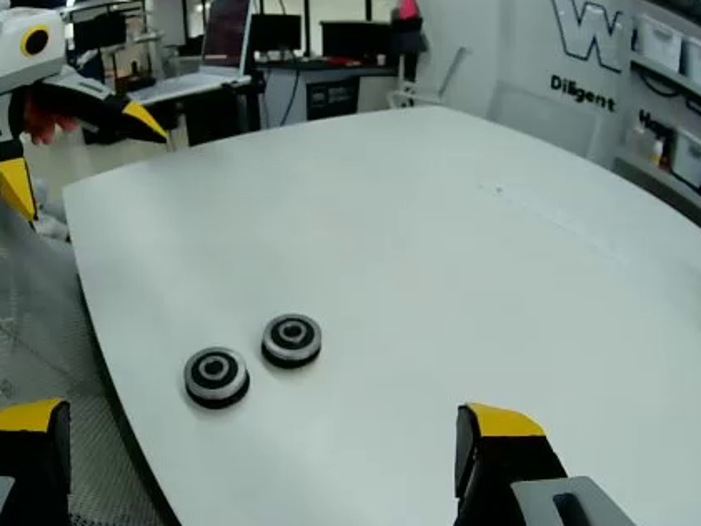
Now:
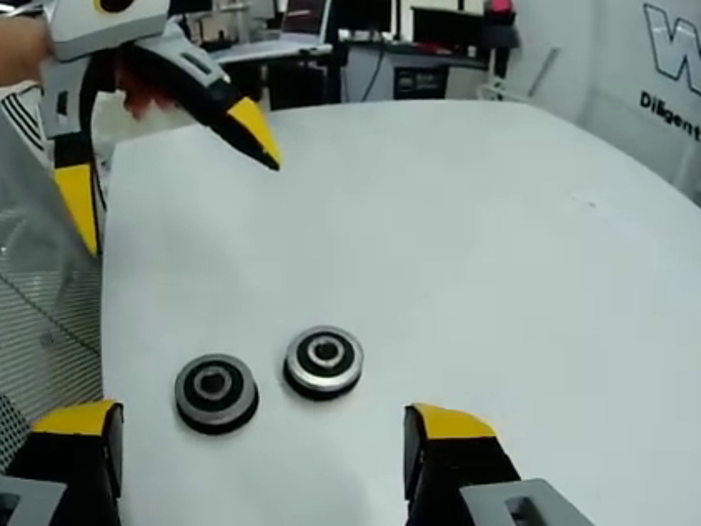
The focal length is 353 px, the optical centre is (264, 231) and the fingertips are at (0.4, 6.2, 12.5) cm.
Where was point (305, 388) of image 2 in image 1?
[281, 360]
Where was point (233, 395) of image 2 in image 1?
[231, 375]
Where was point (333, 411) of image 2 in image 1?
[307, 376]
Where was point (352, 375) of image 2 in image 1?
[315, 346]
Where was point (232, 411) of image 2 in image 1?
[232, 387]
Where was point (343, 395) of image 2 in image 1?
[311, 362]
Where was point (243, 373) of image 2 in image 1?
[236, 358]
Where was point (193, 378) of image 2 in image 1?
[198, 366]
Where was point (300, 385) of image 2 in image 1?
[277, 358]
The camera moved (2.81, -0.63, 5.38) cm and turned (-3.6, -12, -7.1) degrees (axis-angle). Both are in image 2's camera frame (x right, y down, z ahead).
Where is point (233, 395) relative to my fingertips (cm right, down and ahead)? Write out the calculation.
Match in image 1: (231, 375)
Lens distortion: small
Corrected for the turn = (231, 375) rotated by (3.6, 12, 7.1) degrees = (289, 349)
Shift in x = 289 − 233 = 56 px
Pixels from centre = 289 − 264 = 25 px
Depth = (focal length × move right − pixels from centre × move ahead) / shift = (353 × 2.81 − 25 × 5.38) / 56 = (991.93 − 134.5) / 56 = 857.43 / 56 = 15.3 cm
Right of the camera ≈ -1.4 cm
Down from the camera ≈ 7.7 cm
Offset = (right, down, depth) − fingertips = (-1.4, 7.7, 15.3) − (0.4, 6.2, 12.5) = (-1.8, 1.5, 2.8) cm
Between the fingers? no
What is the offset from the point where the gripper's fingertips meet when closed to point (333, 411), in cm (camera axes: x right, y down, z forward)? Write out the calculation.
Match in image 1: (307, 376)
Lens distortion: too large to triangulate
Estimated depth ≈ 16.8 cm
Right of the camera ≈ 3.7 cm
Down from the camera ≈ 9.6 cm
Offset = (right, down, depth) − fingertips = (3.7, 9.6, 16.8) − (0.4, 6.2, 12.5) = (3.3, 3.4, 4.3) cm
Between the fingers? no
